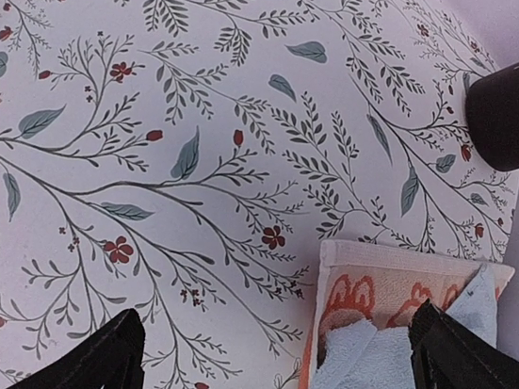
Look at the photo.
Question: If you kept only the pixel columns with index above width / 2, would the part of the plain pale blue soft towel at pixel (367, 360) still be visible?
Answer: yes

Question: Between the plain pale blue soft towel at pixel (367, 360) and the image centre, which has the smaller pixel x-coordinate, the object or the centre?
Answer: the centre

